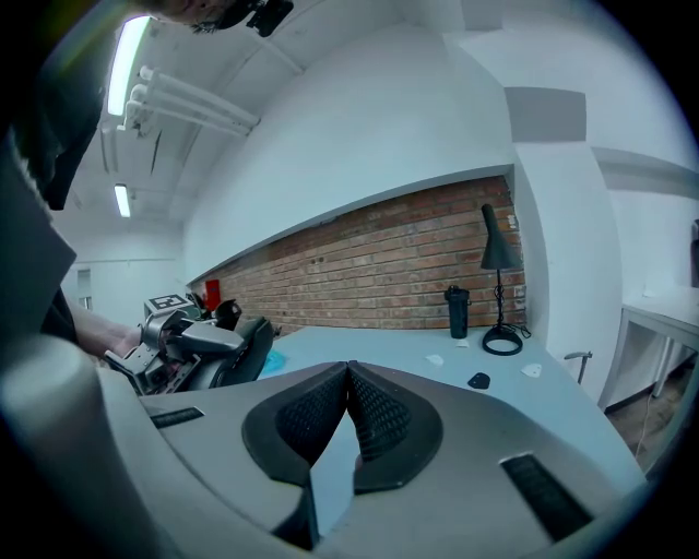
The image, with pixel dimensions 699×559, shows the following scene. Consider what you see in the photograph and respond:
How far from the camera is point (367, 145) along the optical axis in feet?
2.229

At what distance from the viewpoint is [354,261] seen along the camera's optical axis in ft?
3.003

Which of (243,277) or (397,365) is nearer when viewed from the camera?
(397,365)

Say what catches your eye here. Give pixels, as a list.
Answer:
- telephone [243, 347]

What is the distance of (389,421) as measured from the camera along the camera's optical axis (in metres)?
0.063

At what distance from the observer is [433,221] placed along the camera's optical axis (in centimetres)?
69.9

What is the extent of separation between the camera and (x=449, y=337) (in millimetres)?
594

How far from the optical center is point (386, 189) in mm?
662

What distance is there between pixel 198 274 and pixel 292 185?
105.27 inches

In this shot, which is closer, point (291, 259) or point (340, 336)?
point (340, 336)

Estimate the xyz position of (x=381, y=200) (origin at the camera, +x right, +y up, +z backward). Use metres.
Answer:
(0.156, 0.381, -0.759)

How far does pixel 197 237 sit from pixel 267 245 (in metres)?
2.210

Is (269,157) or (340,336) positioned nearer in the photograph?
(340,336)

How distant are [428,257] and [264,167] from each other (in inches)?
53.94

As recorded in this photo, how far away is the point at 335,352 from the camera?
0.657 meters

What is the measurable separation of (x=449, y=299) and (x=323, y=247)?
0.750 m

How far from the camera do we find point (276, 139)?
102.9cm

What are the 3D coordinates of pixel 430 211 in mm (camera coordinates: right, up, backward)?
(378, 312, -698)
